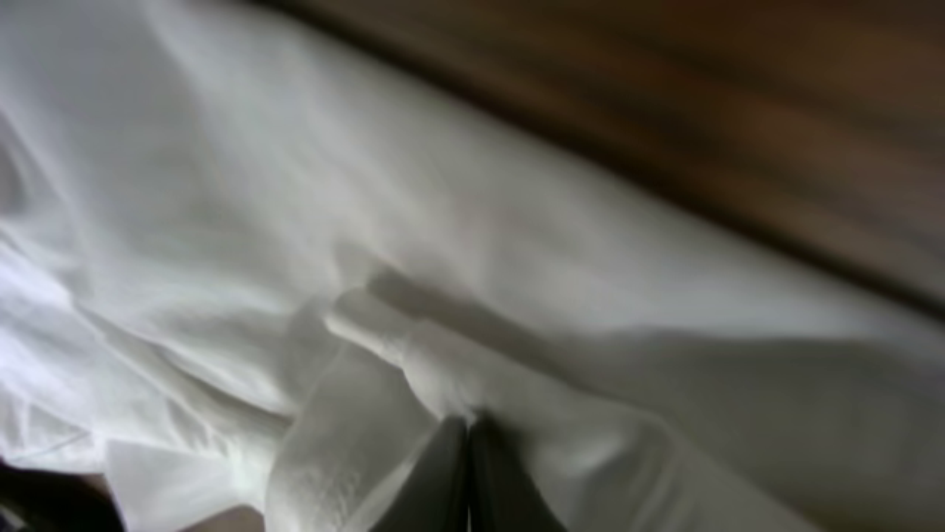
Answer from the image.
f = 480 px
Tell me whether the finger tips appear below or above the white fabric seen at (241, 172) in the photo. In the photo, the finger tips are below the white fabric seen at (241, 172).
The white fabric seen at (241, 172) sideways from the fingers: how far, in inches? 2.1 inches to the left to line up with the white fabric seen at (241, 172).
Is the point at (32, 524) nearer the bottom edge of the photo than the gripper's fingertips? Yes.
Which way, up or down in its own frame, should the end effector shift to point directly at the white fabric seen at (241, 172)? In the end effector's frame, the vertical direction toward the white fabric seen at (241, 172) is up.
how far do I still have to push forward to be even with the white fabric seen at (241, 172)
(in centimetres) That'd be 3.9 centimetres.
